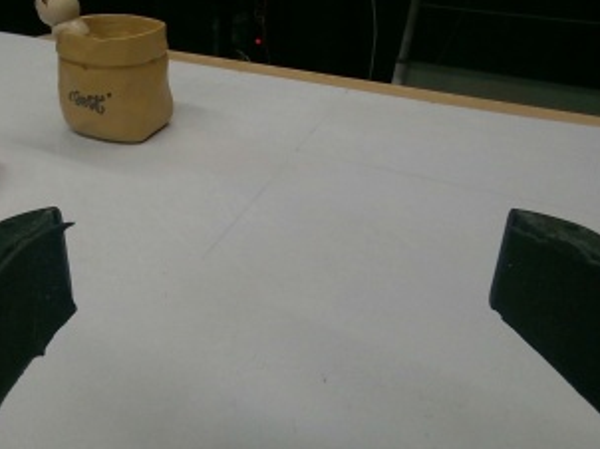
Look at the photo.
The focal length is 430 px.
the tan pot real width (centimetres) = 7.9
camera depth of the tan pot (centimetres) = 29.1
